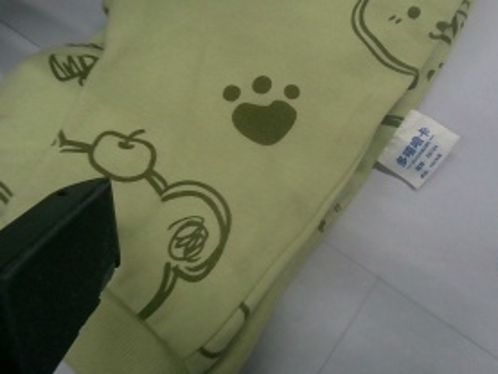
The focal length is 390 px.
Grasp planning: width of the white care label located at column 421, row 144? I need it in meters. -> 0.02 m
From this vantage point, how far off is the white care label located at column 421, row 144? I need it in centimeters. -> 15 cm
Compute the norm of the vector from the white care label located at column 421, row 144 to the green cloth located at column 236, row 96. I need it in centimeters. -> 7 cm
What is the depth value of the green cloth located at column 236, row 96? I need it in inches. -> 6 in
